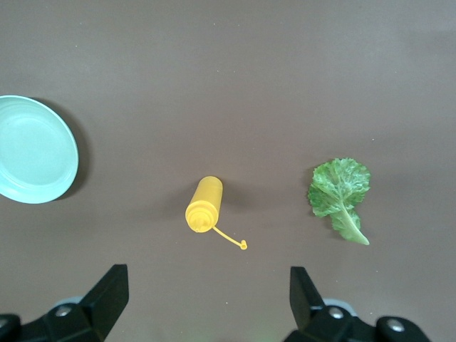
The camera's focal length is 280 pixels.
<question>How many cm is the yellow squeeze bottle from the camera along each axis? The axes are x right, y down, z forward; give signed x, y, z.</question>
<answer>-3.8, 5.7, 38.3</answer>
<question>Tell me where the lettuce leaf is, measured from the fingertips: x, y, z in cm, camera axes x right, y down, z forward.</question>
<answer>21.2, -3.5, 34.1</answer>
